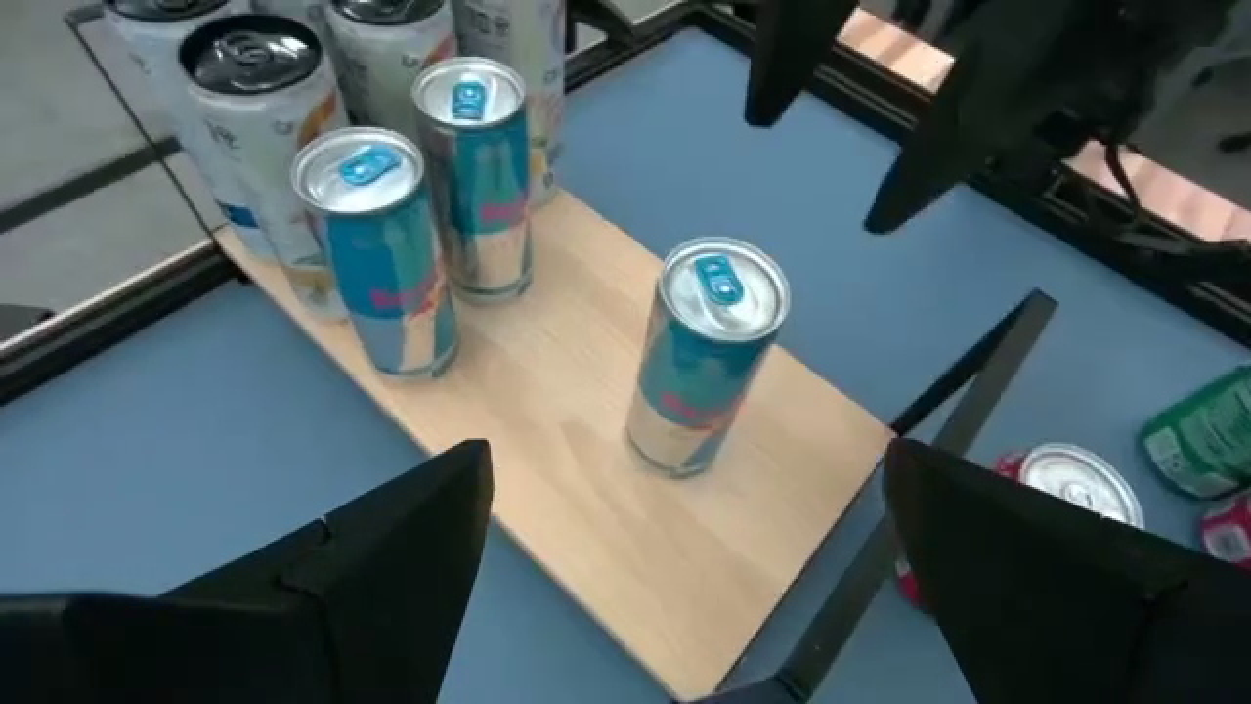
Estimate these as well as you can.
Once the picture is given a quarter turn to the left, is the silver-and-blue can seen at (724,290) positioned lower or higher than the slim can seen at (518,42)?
Higher

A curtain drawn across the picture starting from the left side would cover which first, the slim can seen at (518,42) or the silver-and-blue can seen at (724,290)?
The slim can

